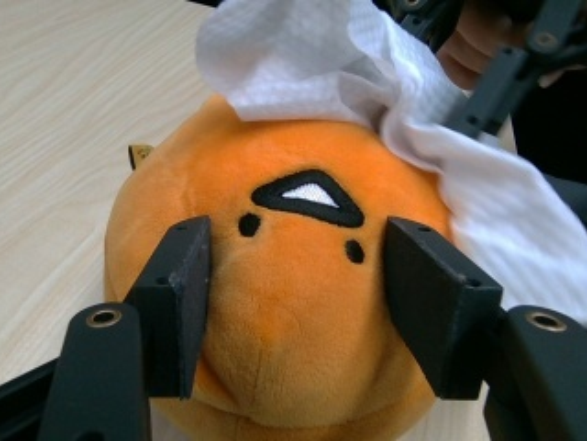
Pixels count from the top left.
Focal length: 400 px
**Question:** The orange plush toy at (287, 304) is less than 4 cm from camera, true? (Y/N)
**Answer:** N

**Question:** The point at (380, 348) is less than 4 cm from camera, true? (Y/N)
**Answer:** N

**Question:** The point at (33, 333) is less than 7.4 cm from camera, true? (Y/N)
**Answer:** N

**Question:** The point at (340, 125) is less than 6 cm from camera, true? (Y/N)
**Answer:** N

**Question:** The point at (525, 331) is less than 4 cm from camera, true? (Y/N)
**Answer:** N

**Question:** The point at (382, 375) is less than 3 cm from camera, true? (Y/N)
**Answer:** N

